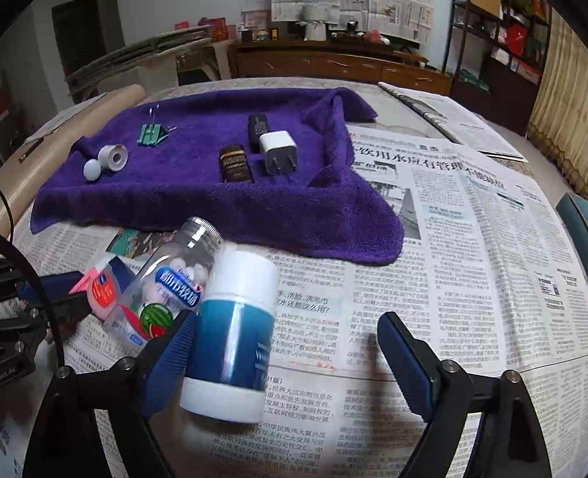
<question>I wonder if the surface at x=306, y=457 is further away from the camera than the surface at x=430, y=298.
1. No
2. Yes</question>
<answer>1.</answer>
<question>Estimate the camera's range to the surface at x=395, y=375.
1. 20 millimetres
2. 41 millimetres
3. 10 millimetres
4. 82 millimetres</question>
<answer>4.</answer>
<question>I'd like to know the distance between the surface at x=430, y=298 and the surface at x=395, y=375.
1. 70 millimetres
2. 125 millimetres</question>
<answer>1.</answer>
<question>Which of the surface at x=418, y=112 and the surface at x=353, y=112 is at the front, depth-wise?
1. the surface at x=353, y=112
2. the surface at x=418, y=112</question>
<answer>1.</answer>
<question>am i right that the surface at x=261, y=214 is further from camera than the surface at x=270, y=286
1. Yes
2. No</question>
<answer>1.</answer>
<question>Between the surface at x=270, y=286 and the surface at x=306, y=457, what's the distance?
1. 180 millimetres
2. 41 millimetres
3. 20 millimetres
4. 86 millimetres</question>
<answer>4.</answer>
